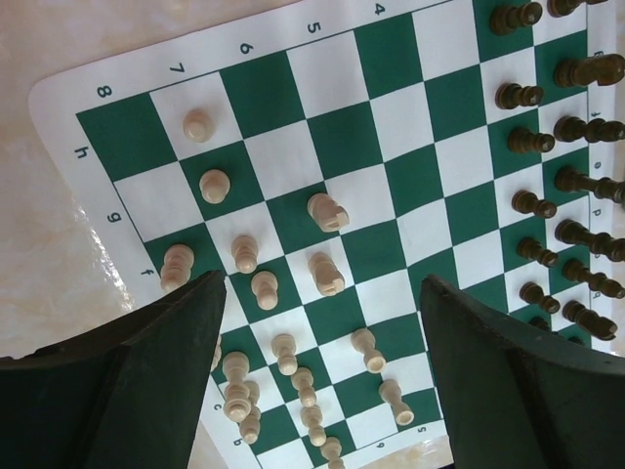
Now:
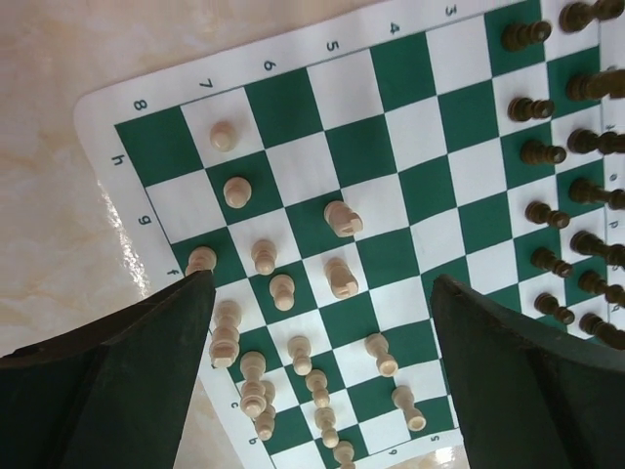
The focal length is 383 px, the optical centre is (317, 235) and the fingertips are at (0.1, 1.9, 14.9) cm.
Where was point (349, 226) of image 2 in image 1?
[334, 221]
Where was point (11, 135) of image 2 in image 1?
out of view
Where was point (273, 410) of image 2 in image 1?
[258, 411]
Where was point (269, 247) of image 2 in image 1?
[250, 243]
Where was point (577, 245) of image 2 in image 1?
[562, 234]
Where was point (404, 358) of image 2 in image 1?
[391, 352]
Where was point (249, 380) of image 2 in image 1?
[232, 382]
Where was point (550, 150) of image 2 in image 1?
[538, 138]
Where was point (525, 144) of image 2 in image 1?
[513, 132]
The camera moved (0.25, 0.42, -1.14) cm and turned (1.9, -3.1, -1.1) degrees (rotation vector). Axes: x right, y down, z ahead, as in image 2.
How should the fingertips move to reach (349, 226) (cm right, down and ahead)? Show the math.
In image 1: (334, 221)
Lens distortion: small
Without the rotation = (334, 221) rotated by (-1.9, 3.1, 1.1) degrees = (355, 234)
Shift in y = 234 - 226 = 8 px, too small to triangulate
Depth by eye ≈ 21.1 cm
Right of the camera = (x - centre x) × depth / focal length = (349 - 317) × 21.1 / 383 = 1.8 cm
Down from the camera = (y - centre y) × depth / focal length = (226 - 235) × 21.1 / 383 = -0.5 cm
From the fingertips = (right, down, depth) - fingertips = (1.8, -0.5, 21.1) - (0.1, 1.9, 14.9) = (1.7, -2.4, 6.2) cm
Would closing now pinch that exact spot? no
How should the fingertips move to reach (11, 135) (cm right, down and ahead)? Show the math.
In image 1: out of view, so can't triangulate
Depth by eye ≈ 20.4 cm
Right of the camera ≈ -16.6 cm
Down from the camera ≈ -5.4 cm
From the fingertips = (right, down, depth) - fingertips = (-16.6, -5.4, 20.4) - (0.1, 1.9, 14.9) = (-16.7, -7.3, 5.5) cm
Would closing now pinch that exact spot? no
